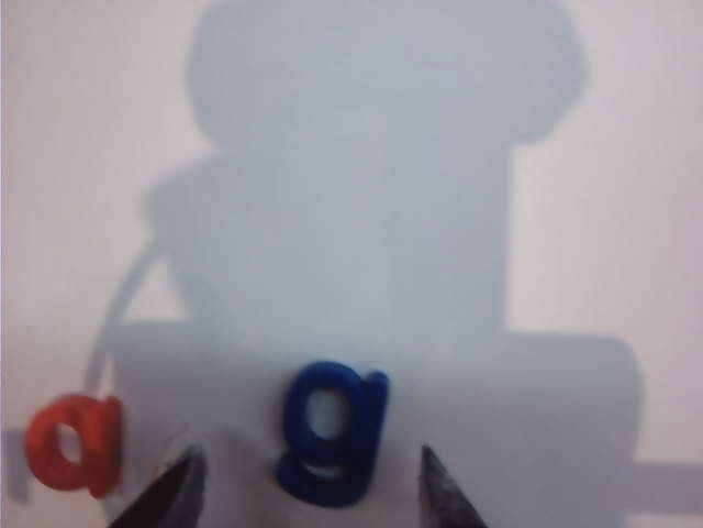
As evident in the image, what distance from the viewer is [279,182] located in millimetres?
111

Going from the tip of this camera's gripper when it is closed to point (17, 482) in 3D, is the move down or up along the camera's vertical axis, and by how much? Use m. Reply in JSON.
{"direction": "down", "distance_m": 0.018}

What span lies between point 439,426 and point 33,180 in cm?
10.9

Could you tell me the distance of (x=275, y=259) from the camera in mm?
113

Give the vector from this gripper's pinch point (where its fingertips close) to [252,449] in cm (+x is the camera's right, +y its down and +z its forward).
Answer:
(-1.6, 0.7, 2.3)

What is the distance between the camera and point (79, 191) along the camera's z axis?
4.50 inches

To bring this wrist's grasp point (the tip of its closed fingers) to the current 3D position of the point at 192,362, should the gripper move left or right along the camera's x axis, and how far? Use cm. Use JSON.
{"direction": "left", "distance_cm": 3.0}

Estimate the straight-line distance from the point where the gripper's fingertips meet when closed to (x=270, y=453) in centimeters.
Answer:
2.7

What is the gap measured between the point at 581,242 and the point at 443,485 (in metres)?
0.06

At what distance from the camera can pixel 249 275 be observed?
0.11 m

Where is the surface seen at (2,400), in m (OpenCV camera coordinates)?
(-0.087, 0.034, 0.122)

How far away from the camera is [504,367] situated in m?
0.11

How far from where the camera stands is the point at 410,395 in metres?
0.12

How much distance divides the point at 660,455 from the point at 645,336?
28 mm

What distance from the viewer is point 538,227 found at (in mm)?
108

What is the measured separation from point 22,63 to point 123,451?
9.2 cm

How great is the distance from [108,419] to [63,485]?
0.066 feet

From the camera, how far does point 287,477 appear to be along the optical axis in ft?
0.38

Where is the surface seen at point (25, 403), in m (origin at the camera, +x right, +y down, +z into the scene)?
(-0.081, 0.034, 0.122)

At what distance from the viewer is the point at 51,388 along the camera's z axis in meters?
0.12

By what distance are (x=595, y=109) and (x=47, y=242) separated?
125mm

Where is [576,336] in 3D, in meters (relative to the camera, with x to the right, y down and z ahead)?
(0.048, 0.016, 0.110)
